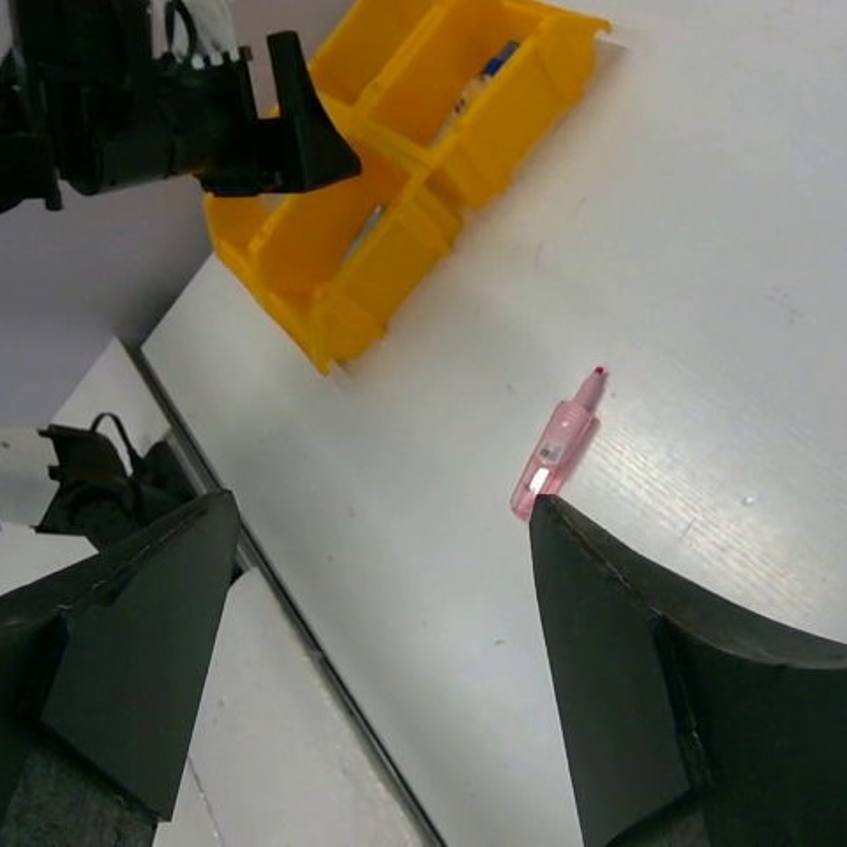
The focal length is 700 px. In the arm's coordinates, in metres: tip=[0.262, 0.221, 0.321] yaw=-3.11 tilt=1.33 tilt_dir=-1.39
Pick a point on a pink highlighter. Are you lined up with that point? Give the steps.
Pink highlighter: at (570, 427)
Going straight down, the gripper lands at: (697, 640)
Gap right in the image ≈ -0.056 m
Gap up in the image ≈ 0.138 m
Image right, in the arm's axes = (cos(yaw), sin(yaw)) = (cos(-3.11), sin(-3.11)) = (-1.000, -0.032)
Image up, in the arm's axes = (-sin(yaw), cos(yaw)) = (0.032, -1.000)
Move = gap right × image right + gap up × image up = -0.056 × (-1.000, -0.032) + 0.138 × (0.032, -1.000) = (0.060, -0.136) m
Goal = tip + move = (0.262, 0.221) + (0.060, -0.136) = (0.322, 0.085) m
Length of the move = √(0.060² + (-0.136)²) = 0.149 m
Lined up (within 0.02 m)? 0.149 ≥ 0.02, so no
